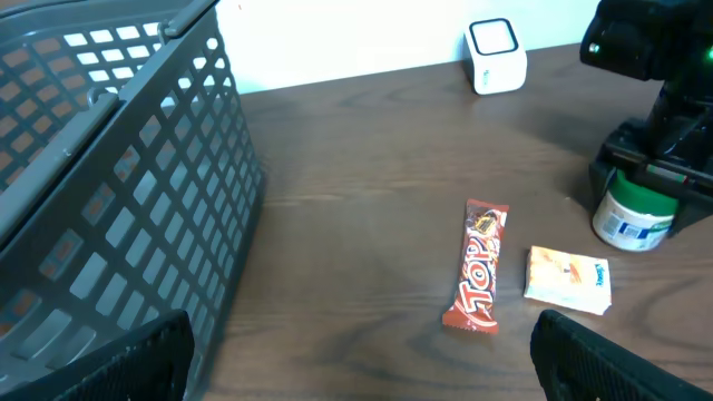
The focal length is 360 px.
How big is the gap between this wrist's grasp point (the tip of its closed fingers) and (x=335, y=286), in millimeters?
340

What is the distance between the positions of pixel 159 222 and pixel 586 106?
62.5cm

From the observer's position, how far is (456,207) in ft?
1.57

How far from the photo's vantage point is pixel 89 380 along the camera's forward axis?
0.211 feet

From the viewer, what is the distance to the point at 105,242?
222mm

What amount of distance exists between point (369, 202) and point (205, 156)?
23.1cm

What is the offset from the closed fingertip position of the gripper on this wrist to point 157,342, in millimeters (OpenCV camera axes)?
(-47, 0, -10)

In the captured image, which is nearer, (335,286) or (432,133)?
(335,286)

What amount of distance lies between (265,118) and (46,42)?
333mm

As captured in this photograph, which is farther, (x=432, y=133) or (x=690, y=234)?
(x=432, y=133)

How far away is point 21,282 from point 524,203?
1.574 feet

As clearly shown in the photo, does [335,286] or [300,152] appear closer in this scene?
[335,286]

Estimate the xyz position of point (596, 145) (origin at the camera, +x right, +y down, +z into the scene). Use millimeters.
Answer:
(342, -80, 518)

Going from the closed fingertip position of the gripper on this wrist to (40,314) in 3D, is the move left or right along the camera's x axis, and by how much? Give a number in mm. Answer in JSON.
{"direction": "left", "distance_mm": 160}

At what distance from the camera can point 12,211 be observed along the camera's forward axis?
6.37 inches

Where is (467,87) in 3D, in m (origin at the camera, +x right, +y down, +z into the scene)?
(0.200, -0.210, 0.669)

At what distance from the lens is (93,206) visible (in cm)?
21.1

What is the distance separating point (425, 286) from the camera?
0.41 meters

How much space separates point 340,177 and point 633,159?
35.9 centimetres

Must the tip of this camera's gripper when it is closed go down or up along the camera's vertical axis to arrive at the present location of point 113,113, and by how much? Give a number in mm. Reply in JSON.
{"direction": "up", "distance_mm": 89}

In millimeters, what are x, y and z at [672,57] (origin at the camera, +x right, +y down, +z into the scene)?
(249, -114, 285)

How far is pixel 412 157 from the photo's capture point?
559mm

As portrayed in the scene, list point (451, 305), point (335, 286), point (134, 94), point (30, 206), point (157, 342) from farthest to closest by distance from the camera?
point (335, 286) > point (451, 305) > point (134, 94) > point (30, 206) > point (157, 342)

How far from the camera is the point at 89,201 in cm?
20.8

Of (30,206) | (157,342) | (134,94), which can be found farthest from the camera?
(134,94)

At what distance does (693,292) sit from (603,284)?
0.322 feet

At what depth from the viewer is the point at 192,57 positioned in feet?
1.03
